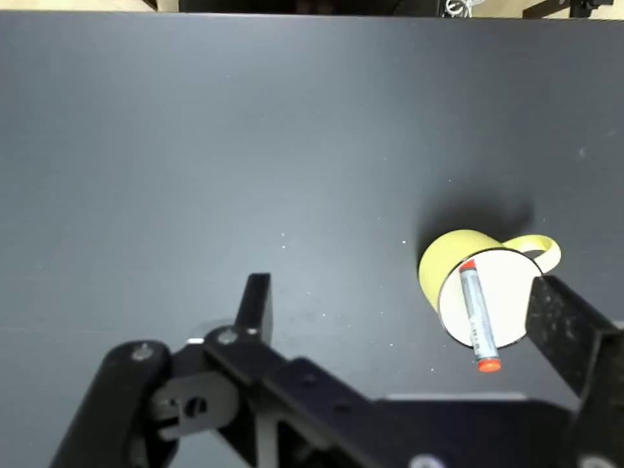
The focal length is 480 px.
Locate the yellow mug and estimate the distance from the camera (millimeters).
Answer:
(448,259), 426 millimeters

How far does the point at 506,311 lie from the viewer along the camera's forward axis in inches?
17.16

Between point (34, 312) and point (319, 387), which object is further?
point (34, 312)

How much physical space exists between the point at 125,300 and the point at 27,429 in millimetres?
190

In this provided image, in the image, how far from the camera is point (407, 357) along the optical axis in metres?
0.522

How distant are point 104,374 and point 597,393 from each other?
9.7cm

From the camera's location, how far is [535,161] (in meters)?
0.470

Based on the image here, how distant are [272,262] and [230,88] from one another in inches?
6.79

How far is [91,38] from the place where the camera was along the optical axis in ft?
1.369

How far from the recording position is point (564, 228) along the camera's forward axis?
490 millimetres

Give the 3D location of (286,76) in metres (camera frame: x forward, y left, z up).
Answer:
(0.435, 0.023, 0.144)

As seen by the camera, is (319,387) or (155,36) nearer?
(319,387)

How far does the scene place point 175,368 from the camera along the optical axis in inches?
4.35

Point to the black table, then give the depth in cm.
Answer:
(154, 162), 44.8 cm

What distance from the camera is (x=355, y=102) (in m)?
0.445

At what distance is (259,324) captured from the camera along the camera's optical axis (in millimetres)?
125

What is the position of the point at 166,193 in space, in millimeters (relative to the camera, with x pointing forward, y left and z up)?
(456, 139, 39)

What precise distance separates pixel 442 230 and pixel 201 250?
9.58 inches

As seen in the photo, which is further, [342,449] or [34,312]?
[34,312]
